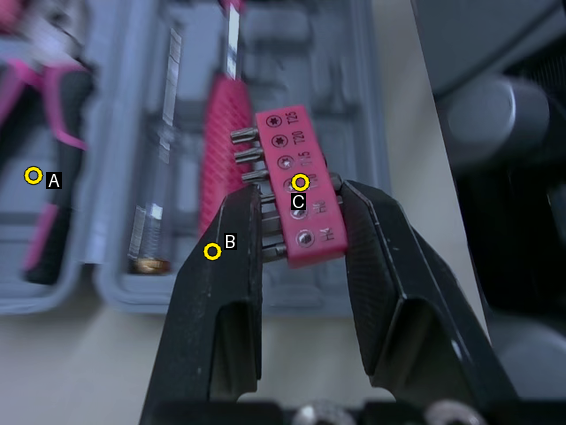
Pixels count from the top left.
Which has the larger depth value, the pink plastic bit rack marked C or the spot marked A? Out of the pink plastic bit rack marked C and the spot marked A, the one further from the camera is the spot marked A.
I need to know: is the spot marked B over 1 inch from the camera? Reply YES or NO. YES
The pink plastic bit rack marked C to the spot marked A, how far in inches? Taking depth into account, the pink plastic bit rack marked C and the spot marked A are 5.9 inches apart.
